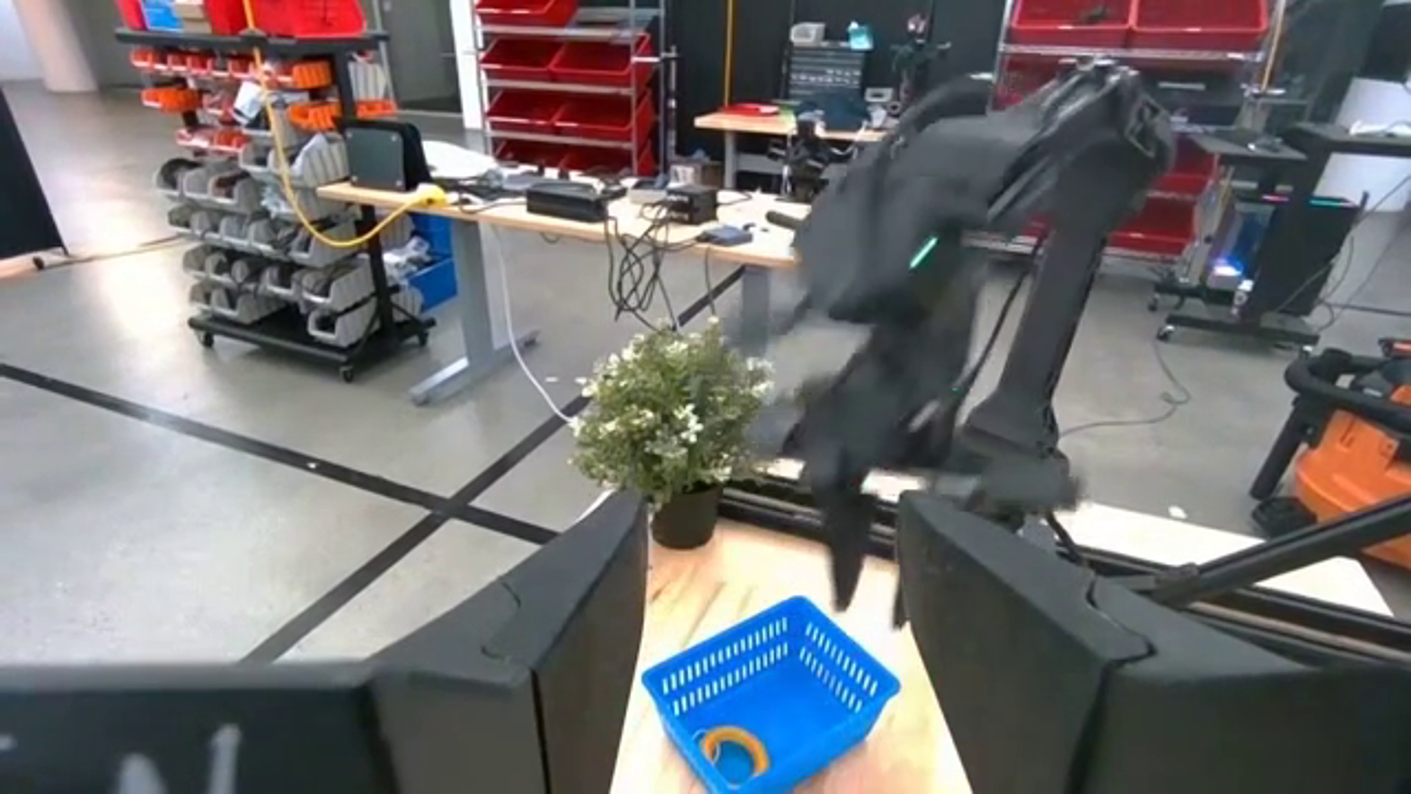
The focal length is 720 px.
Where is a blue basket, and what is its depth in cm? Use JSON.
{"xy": [781, 680], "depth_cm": 56.5}
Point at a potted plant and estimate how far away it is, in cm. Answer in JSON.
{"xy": [677, 389], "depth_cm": 61.7}
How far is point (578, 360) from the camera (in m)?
3.096
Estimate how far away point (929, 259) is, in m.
0.334
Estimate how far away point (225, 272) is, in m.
2.886
